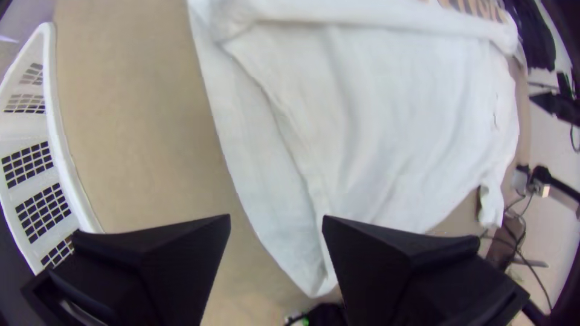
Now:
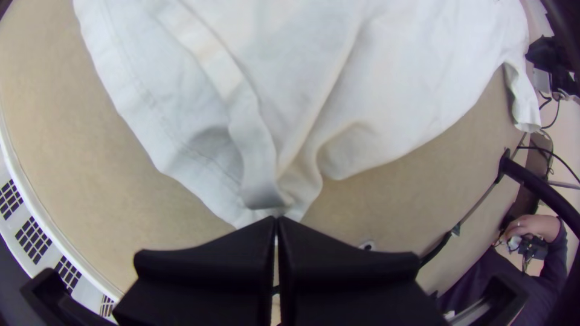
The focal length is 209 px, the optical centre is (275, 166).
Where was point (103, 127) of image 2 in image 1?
[215, 196]
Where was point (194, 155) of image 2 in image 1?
[282, 233]
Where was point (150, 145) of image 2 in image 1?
[256, 221]
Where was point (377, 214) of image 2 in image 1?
hidden
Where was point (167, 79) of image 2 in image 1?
[282, 187]
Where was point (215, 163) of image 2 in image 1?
[292, 239]
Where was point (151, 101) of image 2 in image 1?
[266, 196]
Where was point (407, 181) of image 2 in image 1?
hidden
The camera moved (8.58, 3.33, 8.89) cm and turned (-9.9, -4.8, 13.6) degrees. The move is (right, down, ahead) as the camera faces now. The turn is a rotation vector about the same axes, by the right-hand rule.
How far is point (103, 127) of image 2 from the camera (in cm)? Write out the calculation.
Match in image 1: (215, 196)
Lens distortion: too large to triangulate
Depth by eye ≈ 10.8 cm
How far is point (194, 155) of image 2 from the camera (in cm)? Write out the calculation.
Match in image 1: (282, 233)
Lens distortion: small
Corrected for the turn = (282, 233) rotated by (9.9, 4.8, -13.6) degrees = (310, 190)
Disparity in x = 310 − 194 = 116 px
Pixels from centre = 310 − 275 = 35 px
Depth = (focal length × move right − pixels from centre × move ahead) / disparity = (209 × 8.58 − 35 × 8.89) / 116 = (1793.22 − 311.15) / 116 = 1482.07 / 116 = 12.8 cm
